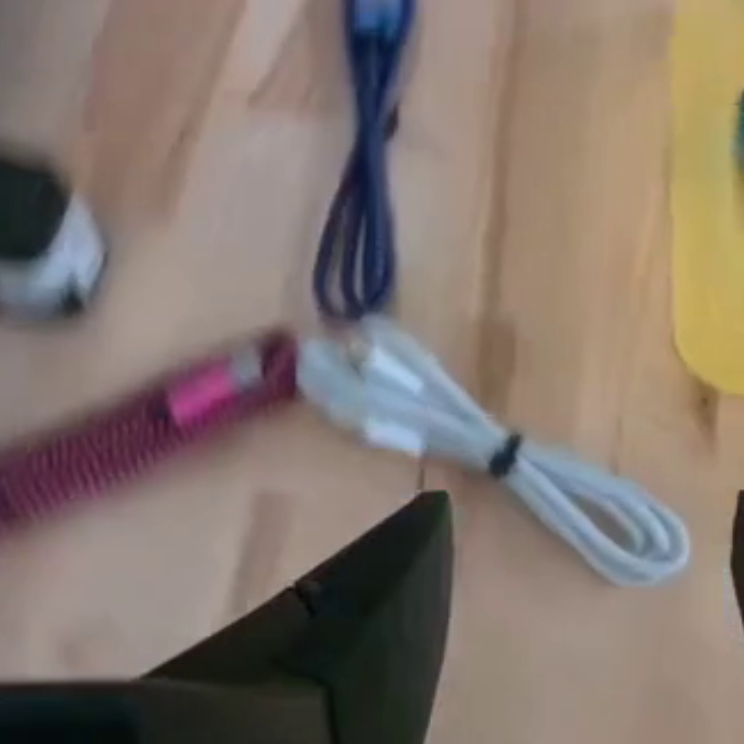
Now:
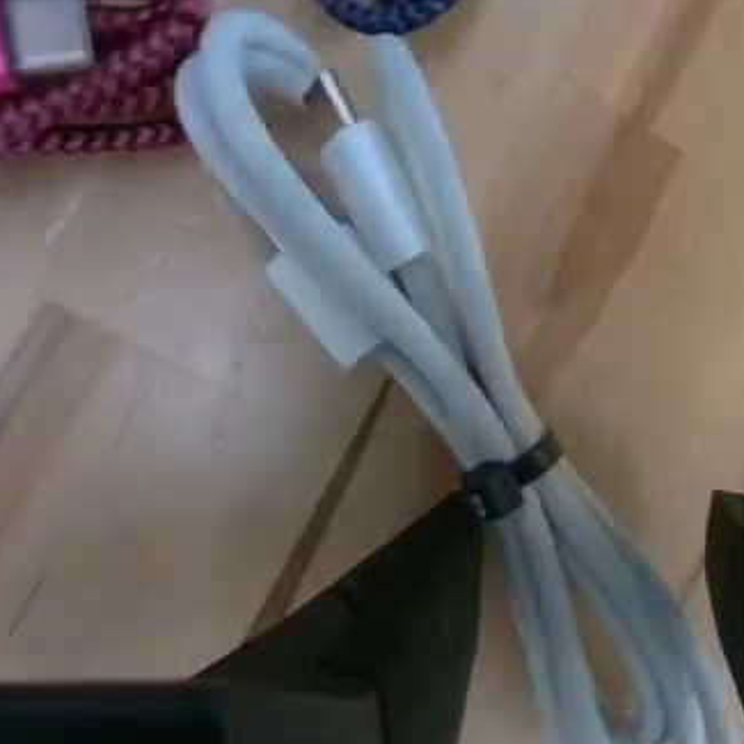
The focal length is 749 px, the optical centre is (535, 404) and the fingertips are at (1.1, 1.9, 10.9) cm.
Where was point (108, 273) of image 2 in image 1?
[278, 468]
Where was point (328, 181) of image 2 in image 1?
[370, 379]
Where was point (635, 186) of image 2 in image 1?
[501, 338]
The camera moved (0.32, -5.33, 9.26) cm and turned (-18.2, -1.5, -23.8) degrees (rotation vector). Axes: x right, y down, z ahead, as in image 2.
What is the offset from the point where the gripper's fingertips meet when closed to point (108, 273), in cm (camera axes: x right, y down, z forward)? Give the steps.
In image 1: (278, 468)
Lens distortion: small
Without the rotation = (278, 468) rotated by (18.2, 1.5, 23.8) degrees = (334, 123)
Parallax in x = 334 − 108 = 226 px
Pixels from centre = 334 − 535 = -201 px
Depth = (focal length × move right − pixels from centre × move ahead) ÷ parallax = (749 × 0.32 − (-201) × 9.26) ÷ 226 = (239.68 − (-1861.26)) ÷ 226 = 2100.94 ÷ 226 = 9.3 cm
Right of the camera = (x − centre x) × depth ÷ focal length = (108 − 535) × 9.3 ÷ 749 = -5.3 cm
Down from the camera = (y − centre y) × depth ÷ focal length = (273 − 404) × 9.3 ÷ 749 = -1.6 cm
From the fingertips = (right, down, depth) − fingertips = (-5.3, -1.6, 9.3) − (1.1, 1.9, 10.9) = (-6.4, -3.5, -1.6) cm
Between the fingers? no
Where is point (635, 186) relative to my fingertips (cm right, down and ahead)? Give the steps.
In image 1: (501, 338)
Lens distortion: small
Without the rotation = (501, 338) rotated by (18.2, 1.5, 23.8) degrees = (602, 85)
Parallax in y = 85 − 186 = -101 px
Pixels from centre = 85 − 404 = -319 px
Depth = (focal length × move down − pixels from centre × move ahead) ÷ parallax = (749 × (-5.33) − (-319) × 9.26) ÷ (-101) = (-3992.17 − (-2953.94)) ÷ (-101) = -1038.23 ÷ (-101) = 10.3 cm
Right of the camera = (x − centre x) × depth ÷ focal length = (635 − 535) × 10.3 ÷ 749 = 1.4 cm
Down from the camera = (y − centre y) × depth ÷ focal length = (186 − 404) × 10.3 ÷ 749 = -3.0 cm
From the fingertips = (right, down, depth) − fingertips = (1.4, -3.0, 10.3) − (1.1, 1.9, 10.9) = (0.3, -4.9, -0.6) cm
Between the fingers? no
